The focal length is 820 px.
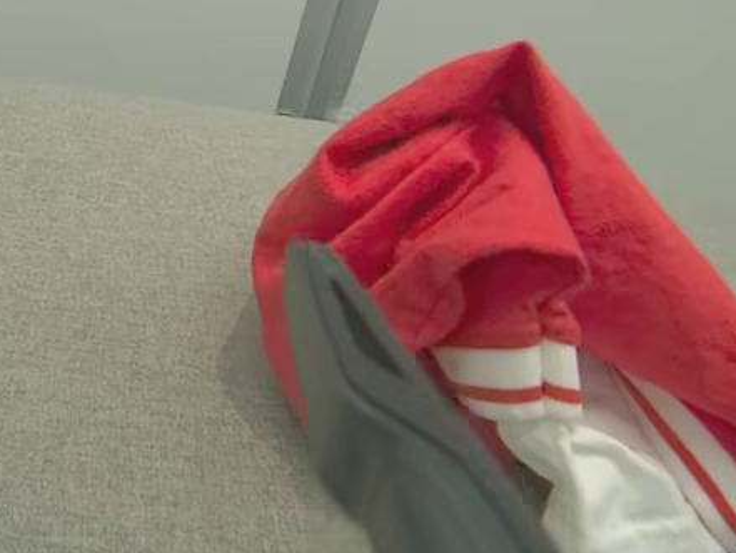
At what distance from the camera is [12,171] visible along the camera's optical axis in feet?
1.08

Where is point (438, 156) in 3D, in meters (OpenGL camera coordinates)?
(0.017, 0.032, -0.232)

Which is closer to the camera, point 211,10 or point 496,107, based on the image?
point 496,107

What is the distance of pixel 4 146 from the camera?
1.135ft

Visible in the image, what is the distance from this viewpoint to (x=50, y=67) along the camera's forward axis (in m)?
0.73

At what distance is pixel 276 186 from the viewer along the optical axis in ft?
1.29

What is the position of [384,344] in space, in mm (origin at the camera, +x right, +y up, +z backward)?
(1, -7, -93)

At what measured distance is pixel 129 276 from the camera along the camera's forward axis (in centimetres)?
29.7

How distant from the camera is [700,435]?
26.2cm

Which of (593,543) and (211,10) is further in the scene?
(211,10)

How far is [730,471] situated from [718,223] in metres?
0.29

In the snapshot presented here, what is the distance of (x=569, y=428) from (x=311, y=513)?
0.07 m

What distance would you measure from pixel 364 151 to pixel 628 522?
0.373 ft

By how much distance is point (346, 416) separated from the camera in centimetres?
8.7

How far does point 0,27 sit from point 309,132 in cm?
39.5

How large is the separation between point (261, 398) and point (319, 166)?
8.3cm

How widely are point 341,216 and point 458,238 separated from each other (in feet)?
0.12

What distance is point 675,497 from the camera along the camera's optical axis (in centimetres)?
24.2

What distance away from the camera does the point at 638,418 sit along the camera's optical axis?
0.27m

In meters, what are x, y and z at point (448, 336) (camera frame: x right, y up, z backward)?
(0.018, -0.015, -0.224)
